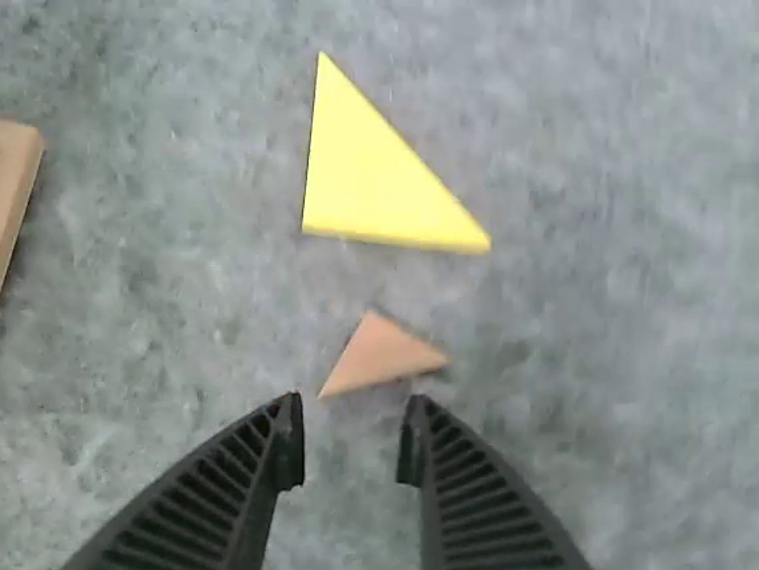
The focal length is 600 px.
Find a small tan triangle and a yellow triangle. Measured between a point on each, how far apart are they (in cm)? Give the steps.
Small tan triangle: at (378, 355), depth ~ 20.7 cm
Yellow triangle: at (368, 179), depth ~ 22.2 cm
Gap in the image plane ~ 6.4 cm
Depth gap = 22.2 - 20.7 = 1.5 cm
Straight-line distance = sqrt(gap in the image plane**2 + depth gap**2) = sqrt(6.4**2 + 1.5**2) = 6.6 cm
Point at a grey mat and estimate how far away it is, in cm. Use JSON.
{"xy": [640, 133], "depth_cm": 24.8}
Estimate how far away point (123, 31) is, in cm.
22.9
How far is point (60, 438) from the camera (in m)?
0.192
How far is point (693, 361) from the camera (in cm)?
22.7
